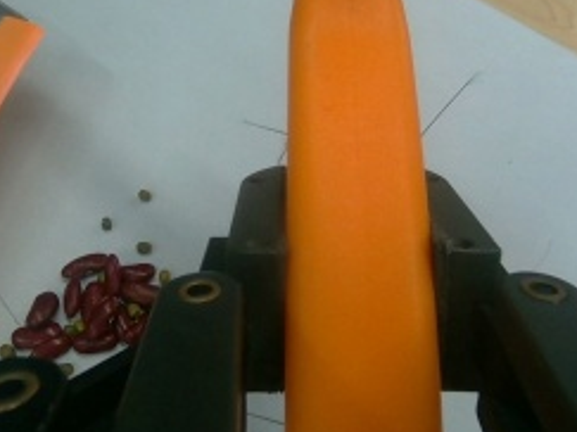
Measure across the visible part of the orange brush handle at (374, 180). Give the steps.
Real size ≈ 2.3 cm
Endpoints: (288, 180), (423, 180)
Size in the image = 423 - 288 = 135 px
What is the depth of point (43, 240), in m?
0.203
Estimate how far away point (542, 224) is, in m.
0.223
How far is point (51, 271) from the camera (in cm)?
19.6
